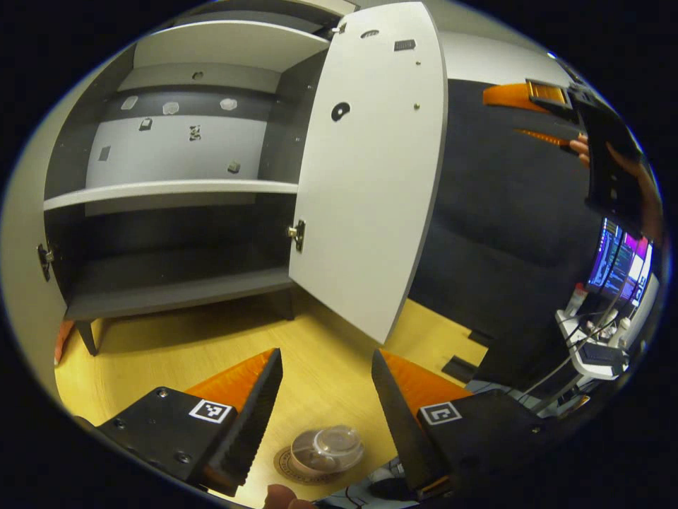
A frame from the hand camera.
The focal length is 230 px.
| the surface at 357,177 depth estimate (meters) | 0.27 |
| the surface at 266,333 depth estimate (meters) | 0.42 |
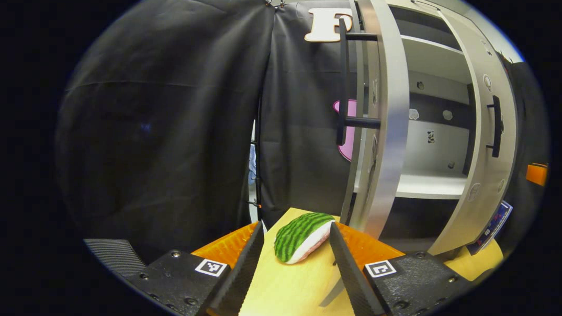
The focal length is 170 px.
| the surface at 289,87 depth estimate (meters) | 0.65 |
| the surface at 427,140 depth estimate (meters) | 0.45 |
